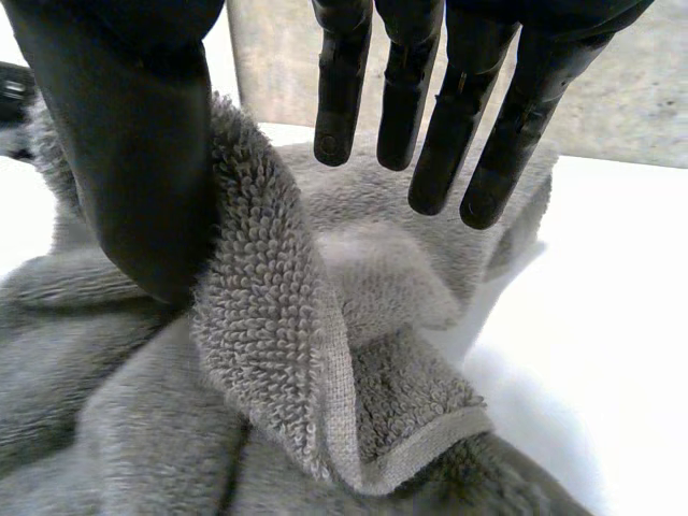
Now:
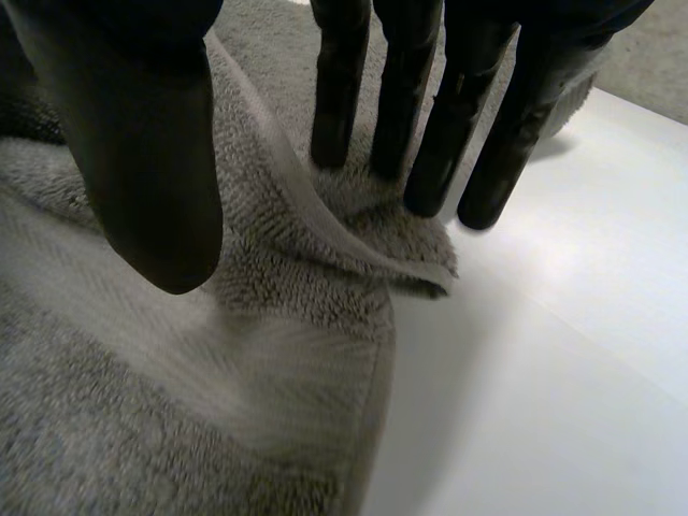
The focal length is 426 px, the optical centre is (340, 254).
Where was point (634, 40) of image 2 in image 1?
[577, 106]
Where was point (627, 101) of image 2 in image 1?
[594, 159]
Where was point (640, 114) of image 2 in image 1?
[612, 170]
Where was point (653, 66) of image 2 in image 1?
[604, 123]
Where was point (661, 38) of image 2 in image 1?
[601, 99]
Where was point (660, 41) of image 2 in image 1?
[601, 101]
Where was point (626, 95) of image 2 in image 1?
[590, 154]
